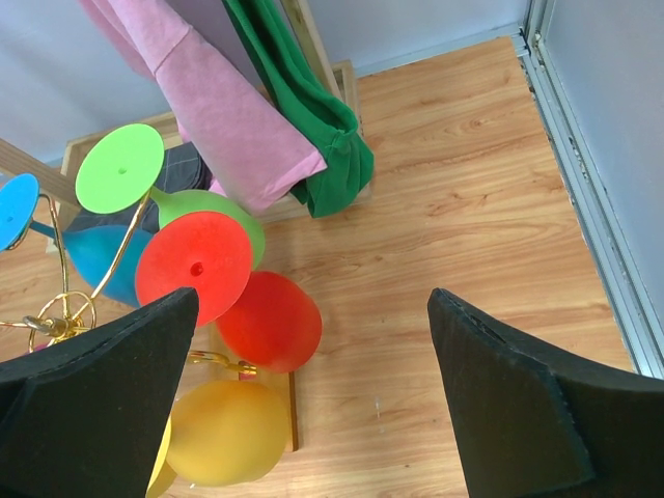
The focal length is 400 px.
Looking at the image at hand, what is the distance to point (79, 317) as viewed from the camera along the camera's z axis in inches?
11.46

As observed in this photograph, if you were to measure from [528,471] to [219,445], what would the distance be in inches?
10.38

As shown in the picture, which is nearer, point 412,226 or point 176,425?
point 176,425

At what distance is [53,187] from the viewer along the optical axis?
699mm

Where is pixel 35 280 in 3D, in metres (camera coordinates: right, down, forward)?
(-0.551, 0.064, 0.750)

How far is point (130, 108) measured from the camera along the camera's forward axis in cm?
76.1

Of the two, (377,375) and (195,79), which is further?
(377,375)

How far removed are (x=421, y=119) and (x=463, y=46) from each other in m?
0.160

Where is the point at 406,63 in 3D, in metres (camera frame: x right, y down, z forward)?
(0.132, -0.312, 0.685)

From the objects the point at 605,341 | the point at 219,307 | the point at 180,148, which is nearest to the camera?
the point at 219,307

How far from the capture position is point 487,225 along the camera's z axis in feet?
1.793

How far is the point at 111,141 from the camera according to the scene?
30.6cm

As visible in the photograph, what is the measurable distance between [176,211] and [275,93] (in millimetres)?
133

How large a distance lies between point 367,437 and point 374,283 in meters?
0.196

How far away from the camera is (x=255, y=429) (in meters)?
0.323

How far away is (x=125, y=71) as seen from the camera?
0.684 m

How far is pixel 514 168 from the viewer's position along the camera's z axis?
0.563 meters

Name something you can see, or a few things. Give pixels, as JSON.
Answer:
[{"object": "red glass", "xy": [268, 322]}]
